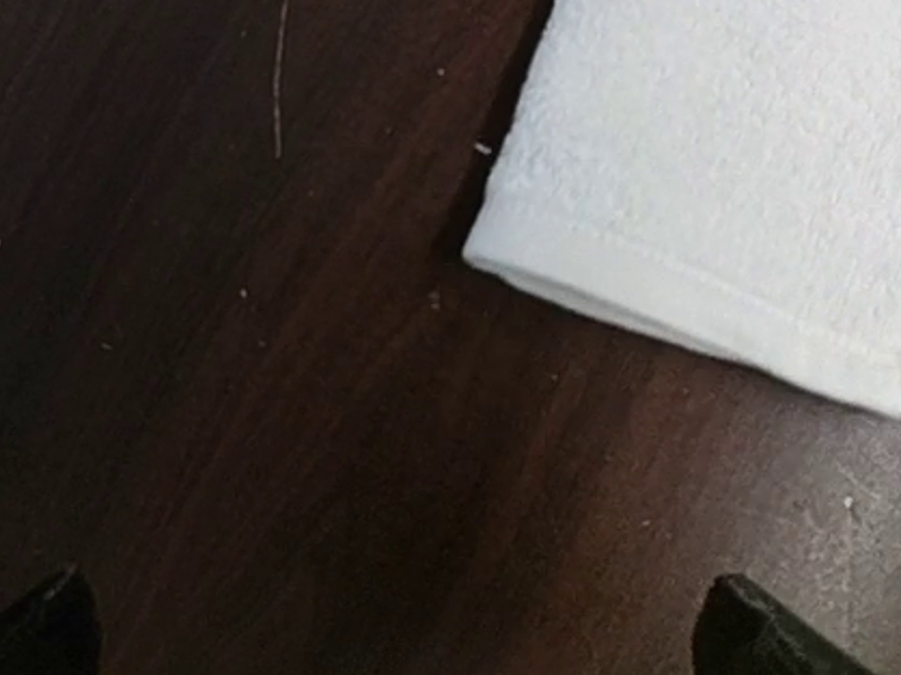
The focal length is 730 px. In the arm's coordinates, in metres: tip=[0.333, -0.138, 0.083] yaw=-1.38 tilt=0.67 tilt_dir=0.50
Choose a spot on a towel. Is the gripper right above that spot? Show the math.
Towel: pixel (751, 171)
Spot straight below the gripper: (470, 538)
Offset right in the image ≈ 0.071 m
Offset up in the image ≈ 0.086 m
Image right, in the arm's axes = (cos(yaw), sin(yaw)) = (cos(-1.38), sin(-1.38)) = (0.190, -0.982)
Image up, in the arm's axes = (-sin(yaw), cos(yaw)) = (0.982, 0.190)
Move = offset right × image right + offset up × image up = 0.071 × (0.190, -0.982) + 0.086 × (0.982, 0.190) = (0.098, -0.053) m
New position = tip + move = (0.333, -0.138) + (0.098, -0.053) = (0.431, -0.191) m
Length of the move = √(0.098² + (-0.053)²) = 0.111 m
Lined up (within 0.02 m)? 0.111 ≥ 0.02, so no
